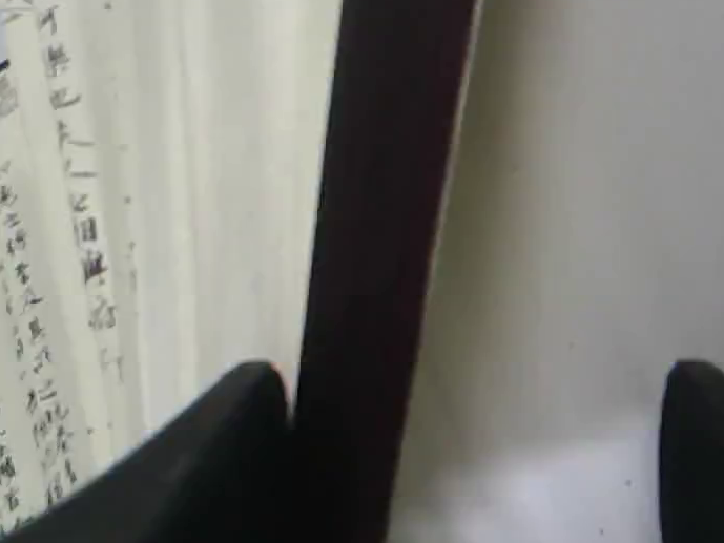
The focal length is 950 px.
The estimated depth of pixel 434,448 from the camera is 0.175 meters.
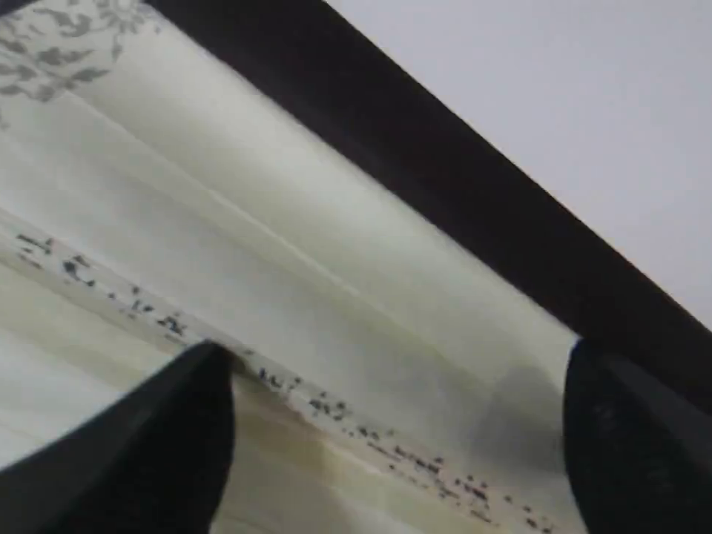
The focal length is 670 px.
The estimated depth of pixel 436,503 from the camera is 0.132 meters.
